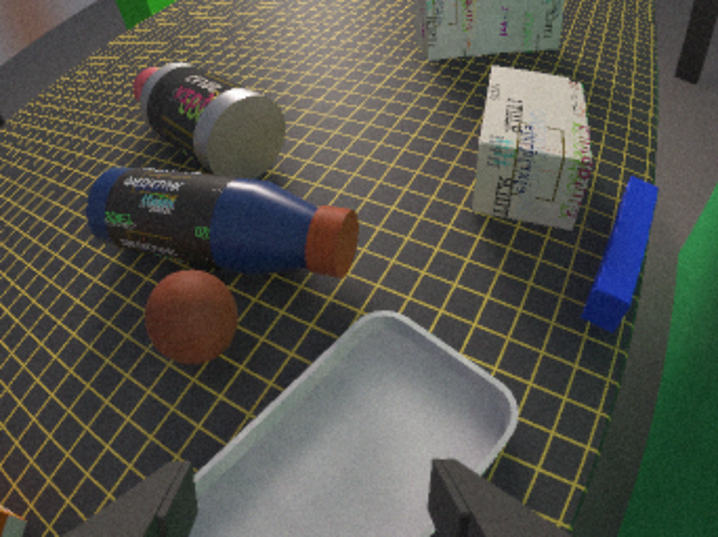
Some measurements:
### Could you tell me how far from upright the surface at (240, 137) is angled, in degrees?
0 deg

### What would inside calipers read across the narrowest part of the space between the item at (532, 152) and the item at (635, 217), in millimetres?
20 mm

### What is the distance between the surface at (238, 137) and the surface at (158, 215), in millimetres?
68 mm

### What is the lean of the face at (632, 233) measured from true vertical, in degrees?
90 deg

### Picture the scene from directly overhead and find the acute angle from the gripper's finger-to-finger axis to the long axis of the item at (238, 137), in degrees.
49 deg

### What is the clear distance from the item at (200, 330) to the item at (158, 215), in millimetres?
9 mm

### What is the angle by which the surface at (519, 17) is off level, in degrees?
90 deg

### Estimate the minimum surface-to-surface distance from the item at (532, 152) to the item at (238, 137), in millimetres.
111 mm

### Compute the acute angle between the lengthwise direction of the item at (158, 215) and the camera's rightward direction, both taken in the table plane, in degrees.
18 deg

